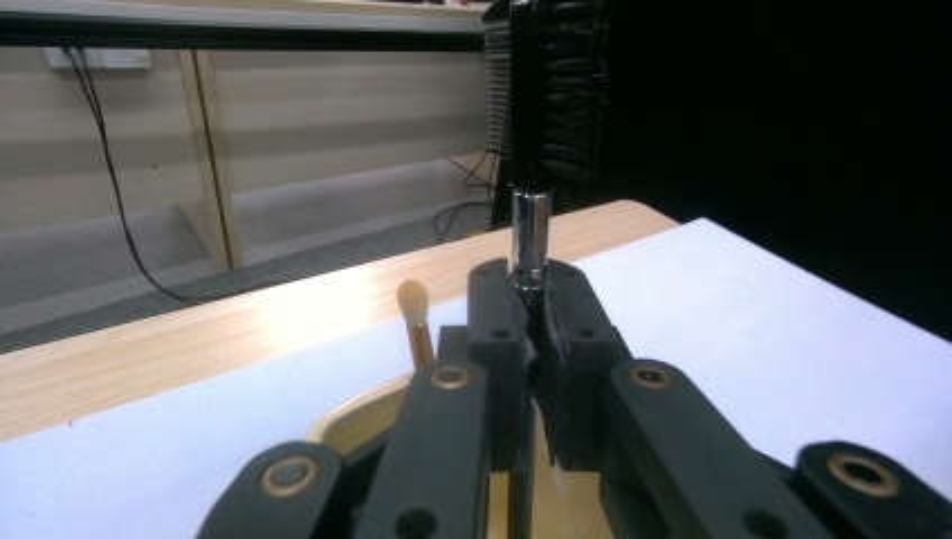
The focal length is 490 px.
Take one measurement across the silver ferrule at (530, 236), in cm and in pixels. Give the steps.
Real size ≈ 1.9 cm
Endpoints: (529, 289), (532, 194)
Size in the image = √((532 − 529)² + (289 − 194)²) = 95 px
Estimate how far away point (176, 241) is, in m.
1.380
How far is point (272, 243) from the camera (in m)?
1.549
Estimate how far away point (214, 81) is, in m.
1.159
